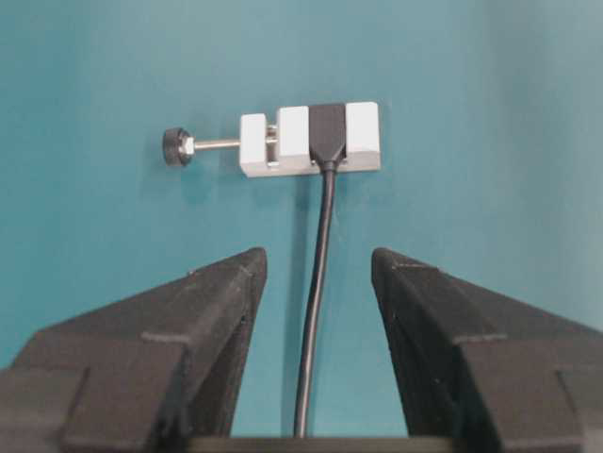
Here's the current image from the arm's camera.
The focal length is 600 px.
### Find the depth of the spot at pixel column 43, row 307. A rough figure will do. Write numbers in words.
thirty centimetres

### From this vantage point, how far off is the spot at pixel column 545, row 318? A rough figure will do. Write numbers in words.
nine centimetres

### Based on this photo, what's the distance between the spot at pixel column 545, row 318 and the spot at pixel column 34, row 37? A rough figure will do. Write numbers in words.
thirty-six centimetres

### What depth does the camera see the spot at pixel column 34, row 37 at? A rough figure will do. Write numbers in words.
thirty-six centimetres

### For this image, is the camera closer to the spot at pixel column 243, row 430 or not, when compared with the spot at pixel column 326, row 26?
yes

